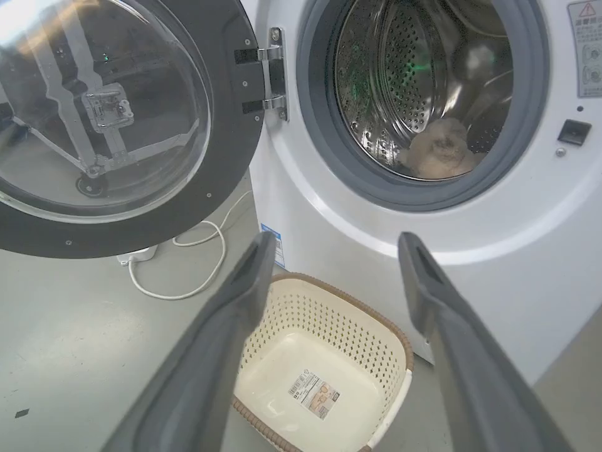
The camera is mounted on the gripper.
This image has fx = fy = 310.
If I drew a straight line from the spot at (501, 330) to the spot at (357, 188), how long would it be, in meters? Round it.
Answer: Close to 0.30 meters.
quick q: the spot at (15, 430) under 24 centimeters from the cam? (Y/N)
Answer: N
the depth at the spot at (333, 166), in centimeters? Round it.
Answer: Roughly 52 centimeters.
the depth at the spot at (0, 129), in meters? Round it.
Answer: It's roughly 0.34 meters from the lens.
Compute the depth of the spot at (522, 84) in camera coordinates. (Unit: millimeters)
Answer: It's roughly 278 millimeters from the lens.
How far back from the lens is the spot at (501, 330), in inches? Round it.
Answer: It's 16 inches away.
